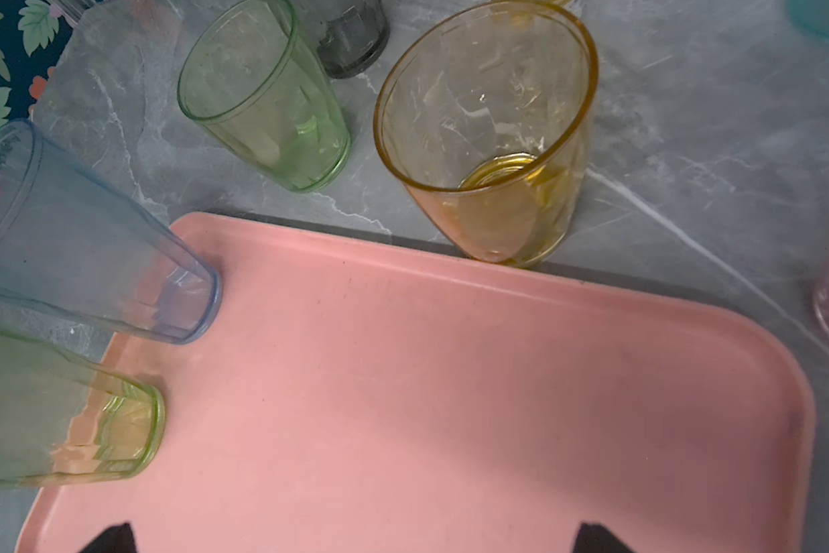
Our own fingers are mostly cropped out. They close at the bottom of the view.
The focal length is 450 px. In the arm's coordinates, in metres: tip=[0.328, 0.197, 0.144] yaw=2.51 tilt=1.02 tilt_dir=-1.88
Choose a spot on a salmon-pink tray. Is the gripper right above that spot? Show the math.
Salmon-pink tray: at (421, 409)
Where the gripper would land: (480, 541)
Offset right in the picture ≈ -0.020 m
Offset up in the picture ≈ 0.056 m
Picture right, in the arm's axes = (cos(yaw), sin(yaw)) = (cos(2.51), sin(2.51)) = (-0.807, 0.590)
Picture up, in the arm's axes = (-sin(yaw), cos(yaw)) = (-0.590, -0.807)
Move = offset right × picture right + offset up × picture up = -0.020 × (-0.807, 0.590) + 0.056 × (-0.590, -0.807) = (-0.017, -0.057) m
New position = tip + move = (0.328, 0.197) + (-0.017, -0.057) = (0.311, 0.140) m
Length of the move = √((-0.017)² + (-0.057)²) = 0.059 m
Lined up (within 0.02 m)? 0.059 ≥ 0.02, so no
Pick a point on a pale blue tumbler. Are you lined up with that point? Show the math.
Pale blue tumbler: at (37, 238)
Where the gripper would land: (480, 541)
Offset right in the picture ≈ -0.156 m
Offset up in the picture ≈ 0.117 m
Picture right, in the arm's axes = (cos(yaw), sin(yaw)) = (cos(2.51), sin(2.51)) = (-0.807, 0.590)
Picture up, in the arm's axes = (-sin(yaw), cos(yaw)) = (-0.590, -0.807)
Move = offset right × picture right + offset up × picture up = -0.156 × (-0.807, 0.590) + 0.117 × (-0.590, -0.807) = (0.057, -0.186) m
New position = tip + move = (0.328, 0.197) + (0.057, -0.186) = (0.385, 0.011) m
Length of the move = √(0.057² + (-0.186)²) = 0.195 m
Lined up (within 0.02 m)? 0.195 ≥ 0.02, so no
